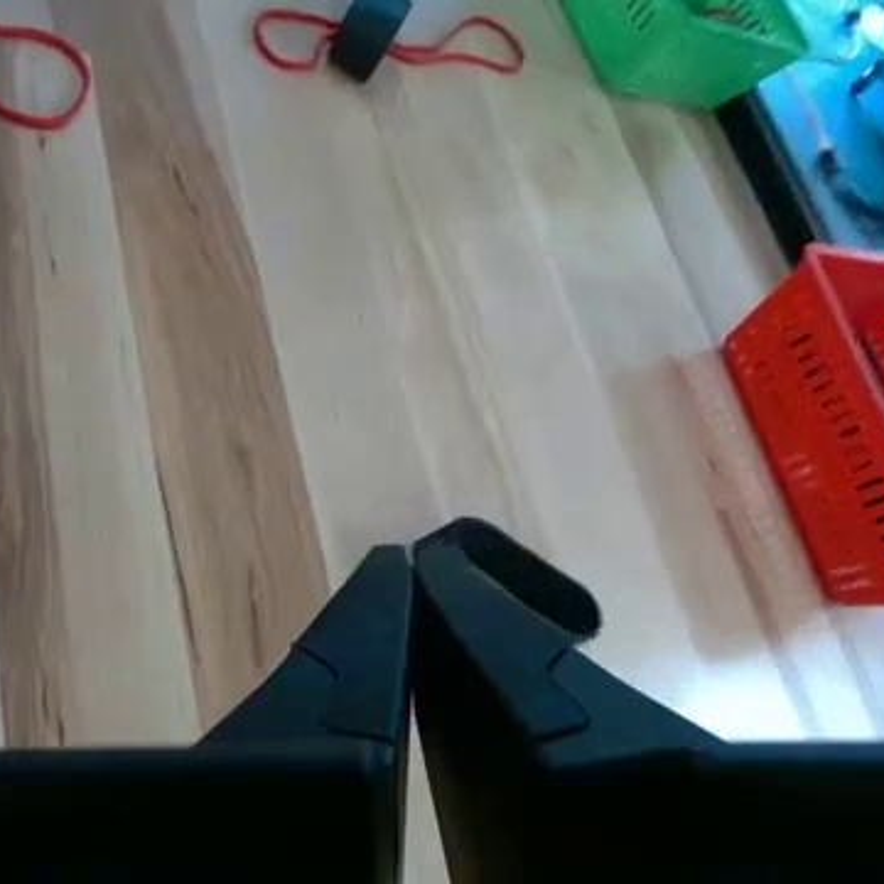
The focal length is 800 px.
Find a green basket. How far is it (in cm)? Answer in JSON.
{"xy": [683, 52], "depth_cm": 38.9}
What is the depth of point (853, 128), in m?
2.814
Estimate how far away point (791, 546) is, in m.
0.330
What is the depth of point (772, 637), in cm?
30.2
